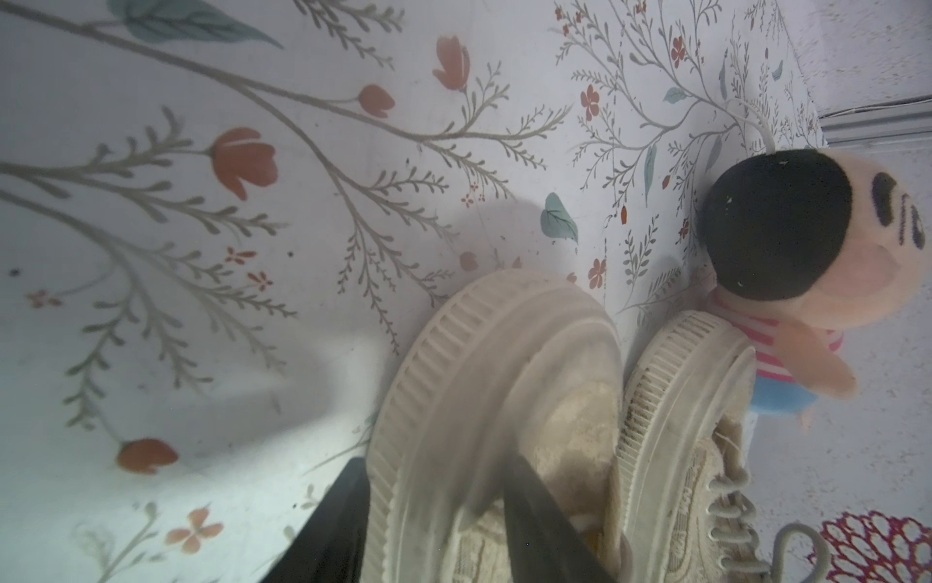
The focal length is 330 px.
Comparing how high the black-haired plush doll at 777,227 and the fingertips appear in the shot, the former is higher.
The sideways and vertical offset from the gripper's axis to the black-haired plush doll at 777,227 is 192 millimeters to the right and 33 millimeters up.
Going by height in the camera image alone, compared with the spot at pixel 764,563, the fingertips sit higher.
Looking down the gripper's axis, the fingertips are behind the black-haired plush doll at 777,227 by 119 millimeters.
